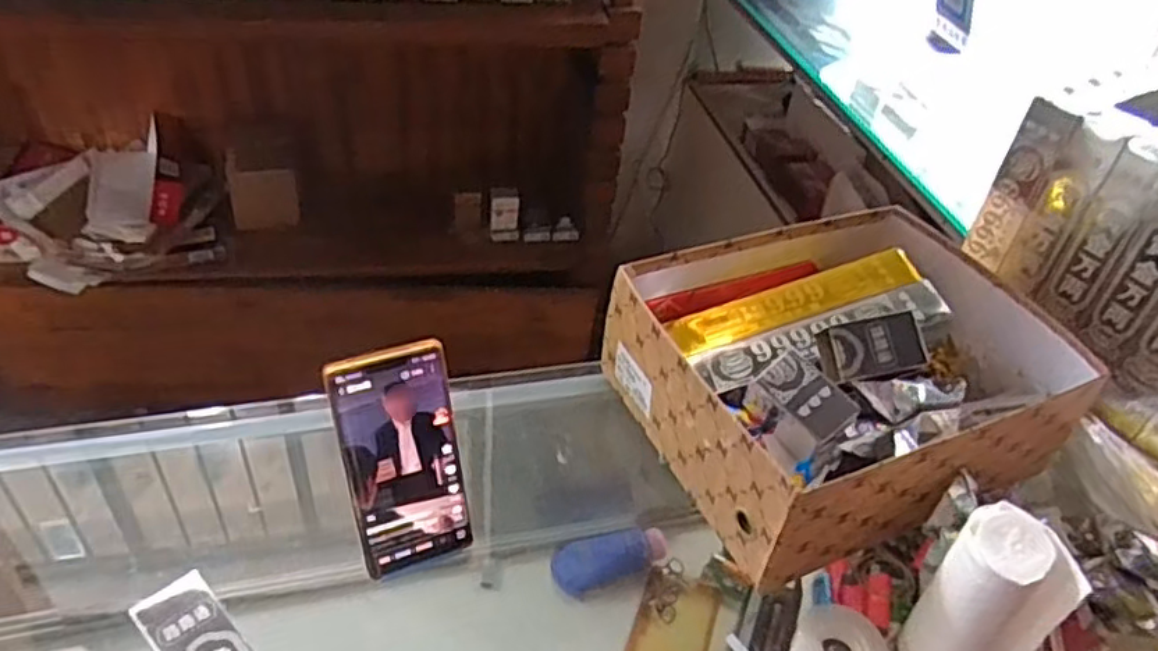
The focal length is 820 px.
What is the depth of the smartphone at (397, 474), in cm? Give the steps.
Edges: (380, 350), (428, 559)
Actual size parallel to the image plane ≈ 14.0 cm
Apparent size = sqrt((428 - 380)^2 + (559 - 350)^2) = 214 px
Distance = focal length * actual size / apparent size = 820 * 14.0 / 214 = 53.6 cm
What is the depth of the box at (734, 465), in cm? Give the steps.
Edges: (678, 482), (1052, 319)
Actual size parallel to the image plane ≈ 32.6 cm
Apparent size = sqrt((1052 - 678)^2 + (482 - 319)^2) = 408 px
Distance = focal length * actual size / apparent size = 820 * 32.6 / 408 = 65.5 cm
